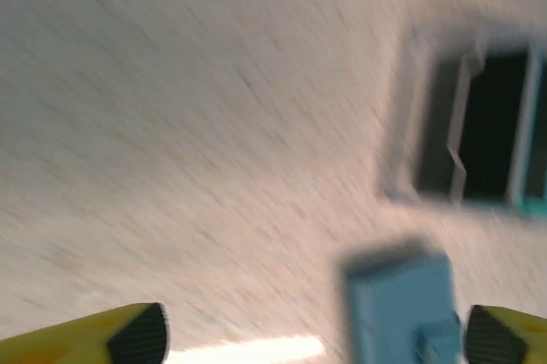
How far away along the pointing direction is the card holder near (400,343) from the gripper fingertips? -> Something like 9.0cm.
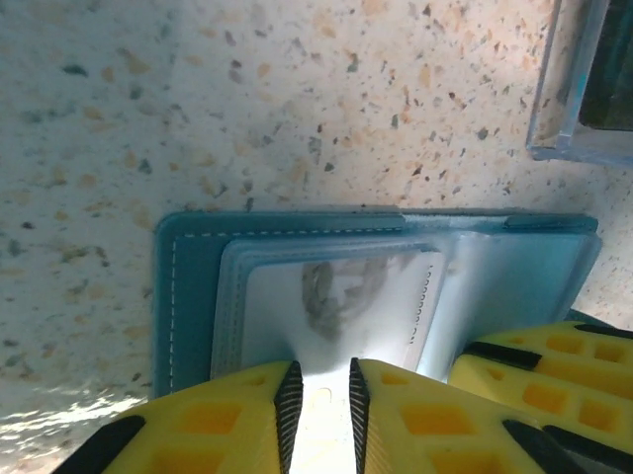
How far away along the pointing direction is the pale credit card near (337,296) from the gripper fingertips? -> Something like 0.7cm.
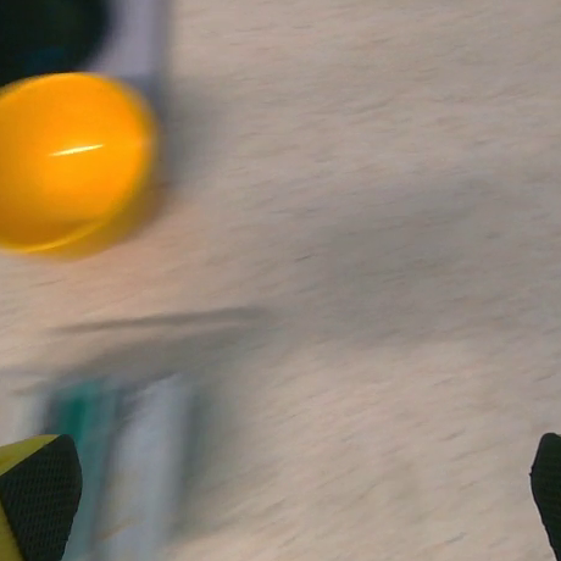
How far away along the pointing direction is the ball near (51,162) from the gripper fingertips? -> Something like 22.2cm.
